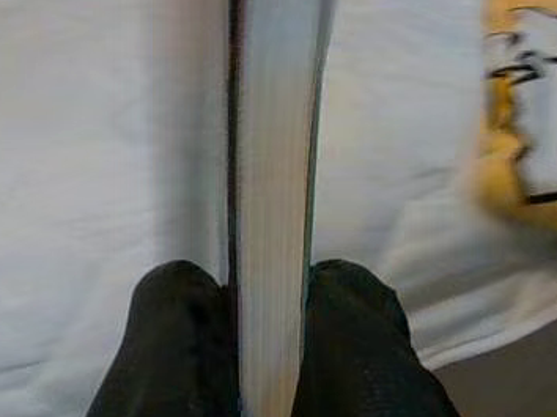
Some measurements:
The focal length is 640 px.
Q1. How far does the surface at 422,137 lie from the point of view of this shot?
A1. 44.6 cm

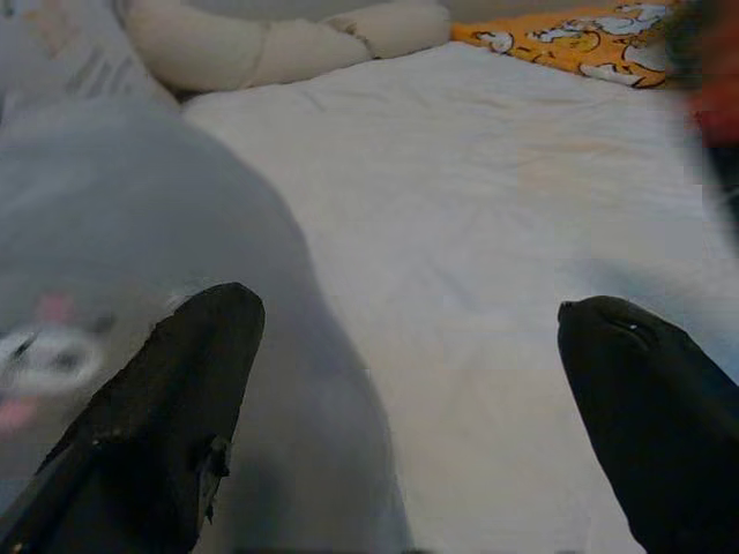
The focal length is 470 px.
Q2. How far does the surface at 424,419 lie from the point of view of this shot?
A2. 34.3 cm

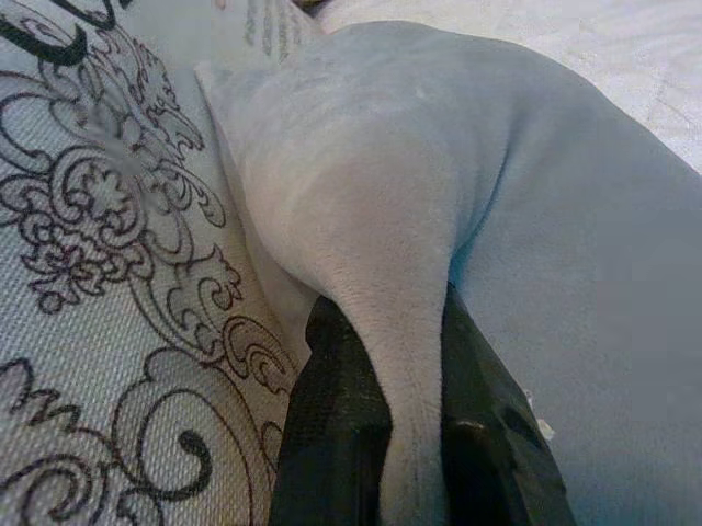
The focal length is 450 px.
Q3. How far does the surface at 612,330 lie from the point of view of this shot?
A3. 10.1 cm

